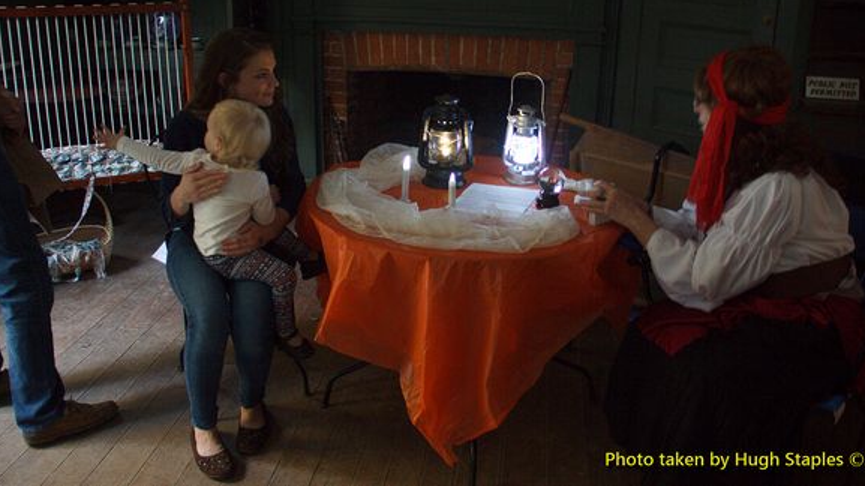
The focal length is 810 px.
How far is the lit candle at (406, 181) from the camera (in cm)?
215.8
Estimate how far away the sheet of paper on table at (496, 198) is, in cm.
217.6
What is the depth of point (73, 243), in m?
3.168
